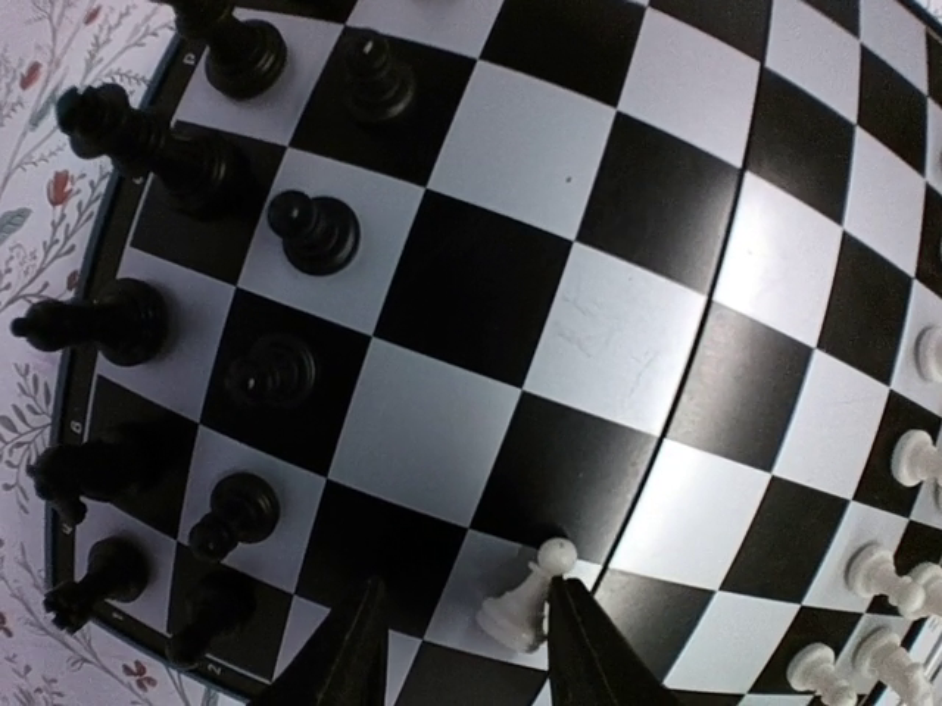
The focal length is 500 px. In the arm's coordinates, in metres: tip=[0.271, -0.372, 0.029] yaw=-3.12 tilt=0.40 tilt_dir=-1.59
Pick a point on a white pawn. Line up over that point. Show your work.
White pawn: pixel (511, 618)
Going straight down, the gripper lands at: (468, 582)
Gap right in the image ≈ 0.009 m
Gap up in the image ≈ -0.005 m
Image right, in the arm's axes = (cos(yaw), sin(yaw)) = (cos(-3.12), sin(-3.12)) = (-1.000, -0.022)
Image up, in the arm's axes = (-sin(yaw), cos(yaw)) = (0.022, -1.000)
Move = gap right × image right + gap up × image up = 0.009 × (-1.000, -0.022) + (-0.005) × (0.022, -1.000) = (-0.009, 0.005) m
Goal = tip + move = (0.271, -0.372) + (-0.009, 0.005) = (0.262, -0.367) m
Length of the move = √((-0.009)² + 0.005²) = 0.010 m
Lined up to begin with (within 0.02 m)? 0.010 < 0.02, so yes
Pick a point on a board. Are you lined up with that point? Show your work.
Board: pixel (623, 319)
Going straight down, the gripper lands at: (468, 582)
Gap right in the image ≈ 0.031 m
Gap up in the image ≈ 0.057 m
Image right, in the arm's axes = (cos(yaw), sin(yaw)) = (cos(-3.12), sin(-3.12)) = (-1.000, -0.022)
Image up, in the arm's axes = (-sin(yaw), cos(yaw)) = (0.022, -1.000)
Move = gap right × image right + gap up × image up = 0.031 × (-1.000, -0.022) + 0.057 × (0.022, -1.000) = (-0.030, -0.058) m
Goal = tip + move = (0.271, -0.372) + (-0.030, -0.058) = (0.241, -0.430) m
Length of the move = √((-0.030)² + (-0.058)²) = 0.065 m
Lined up (within 0.02 m)? 0.065 ≥ 0.02, so no
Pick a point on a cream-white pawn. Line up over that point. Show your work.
Cream-white pawn: pixel (872, 574)
Going straight down, the gripper lands at: (468, 582)
Gap right in the image ≈ 0.110 m
Gap up in the image ≈ -0.011 m
Image right, in the arm's axes = (cos(yaw), sin(yaw)) = (cos(-3.12), sin(-3.12)) = (-1.000, -0.022)
Image up, in the arm's axes = (-sin(yaw), cos(yaw)) = (0.022, -1.000)
Move = gap right × image right + gap up × image up = 0.110 × (-1.000, -0.022) + (-0.011) × (0.022, -1.000) = (-0.110, 0.009) m
Goal = tip + move = (0.271, -0.372) + (-0.110, 0.009) = (0.161, -0.363) m
Length of the move = √((-0.110)² + 0.009²) = 0.110 m
Lined up to begin with (within 0.02 m)? 0.110 ≥ 0.02, so no
